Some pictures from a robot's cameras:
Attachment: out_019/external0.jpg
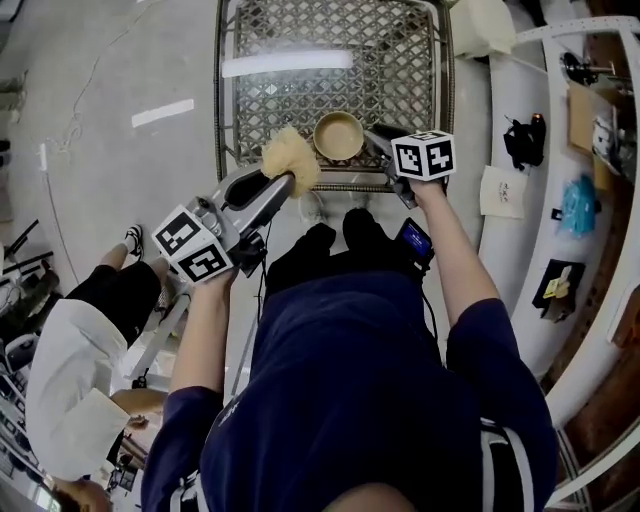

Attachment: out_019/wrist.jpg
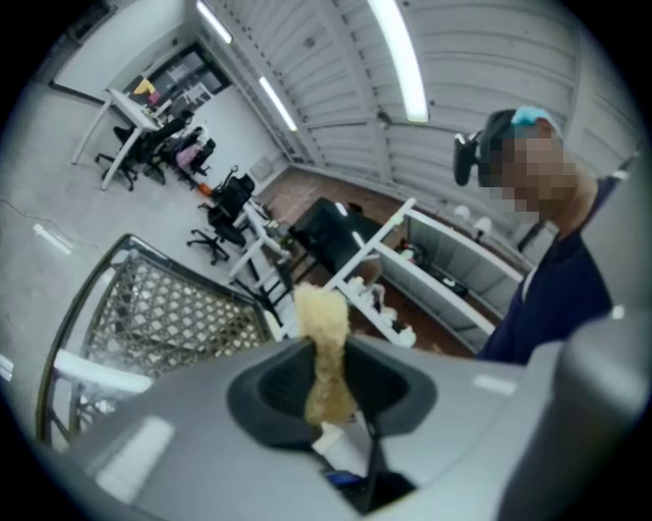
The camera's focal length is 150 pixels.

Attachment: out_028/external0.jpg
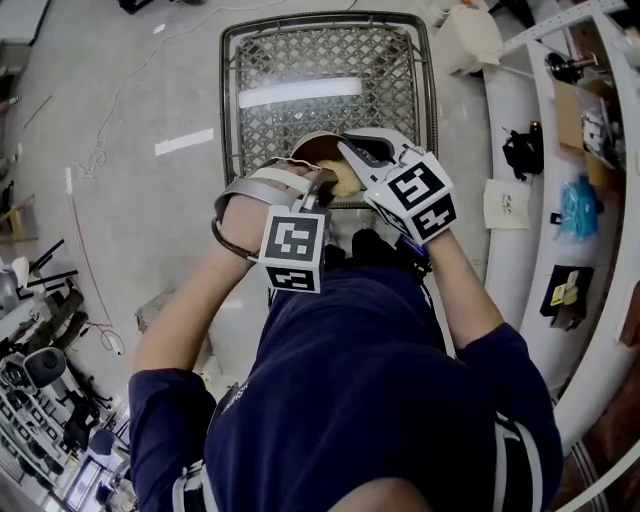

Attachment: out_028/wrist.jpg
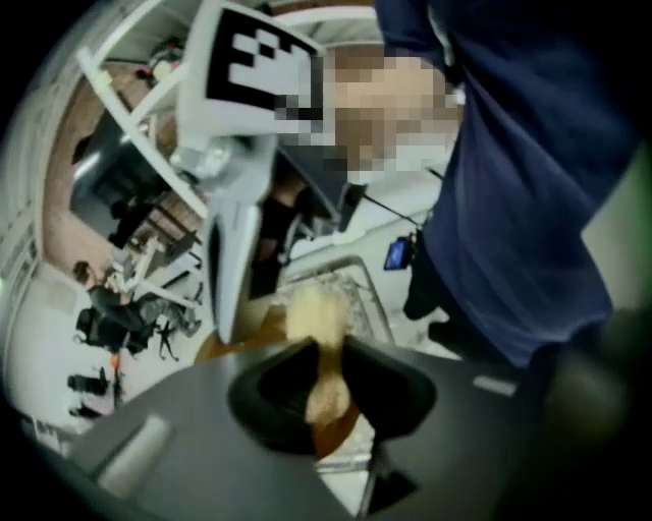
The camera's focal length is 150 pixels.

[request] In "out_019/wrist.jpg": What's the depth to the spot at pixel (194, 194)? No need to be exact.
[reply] 2.5m.
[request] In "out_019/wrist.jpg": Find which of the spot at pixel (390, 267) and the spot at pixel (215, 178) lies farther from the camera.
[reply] The spot at pixel (215, 178).
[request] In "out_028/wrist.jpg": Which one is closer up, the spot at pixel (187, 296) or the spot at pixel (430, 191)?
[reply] The spot at pixel (430, 191).
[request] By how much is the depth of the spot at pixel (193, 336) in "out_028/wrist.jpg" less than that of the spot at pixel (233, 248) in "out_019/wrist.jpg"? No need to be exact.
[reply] 1.3m.
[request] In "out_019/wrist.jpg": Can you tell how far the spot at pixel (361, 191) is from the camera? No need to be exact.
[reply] 2.4m.
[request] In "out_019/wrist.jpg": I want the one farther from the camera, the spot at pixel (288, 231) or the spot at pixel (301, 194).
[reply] The spot at pixel (301, 194).
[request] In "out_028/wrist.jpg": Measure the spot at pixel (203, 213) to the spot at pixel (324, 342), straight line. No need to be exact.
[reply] 0.9m.
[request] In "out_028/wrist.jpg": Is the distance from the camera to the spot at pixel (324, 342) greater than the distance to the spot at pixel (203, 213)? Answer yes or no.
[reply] No.
